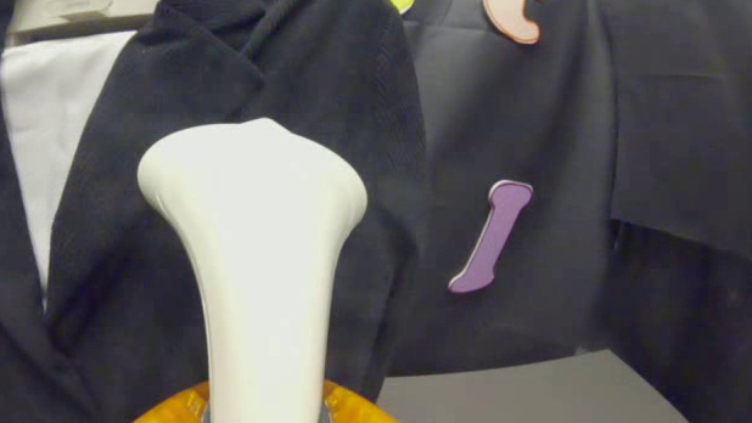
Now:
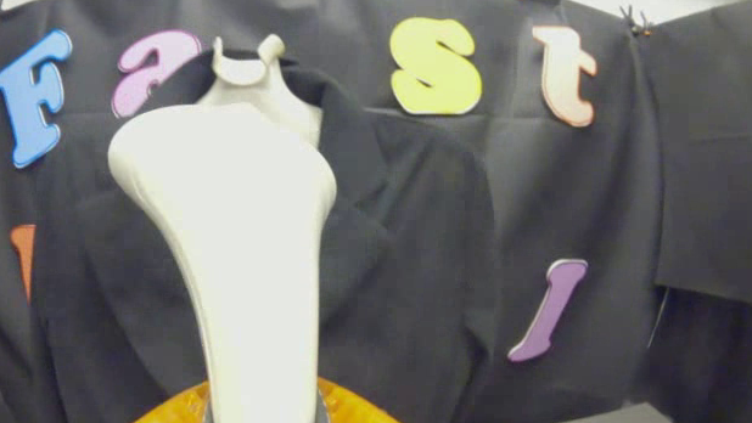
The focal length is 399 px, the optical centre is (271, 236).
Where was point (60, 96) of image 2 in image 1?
out of view
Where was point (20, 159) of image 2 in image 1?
out of view
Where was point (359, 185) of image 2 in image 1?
hidden
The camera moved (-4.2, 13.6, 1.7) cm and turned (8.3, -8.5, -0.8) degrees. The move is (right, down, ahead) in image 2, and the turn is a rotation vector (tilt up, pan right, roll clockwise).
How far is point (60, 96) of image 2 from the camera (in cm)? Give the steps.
Match in image 1: out of view, so can't triangulate
Depth ≈ 39.2 cm
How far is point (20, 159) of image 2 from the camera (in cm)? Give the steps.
Match in image 1: out of view, so can't triangulate
Depth ≈ 40.9 cm
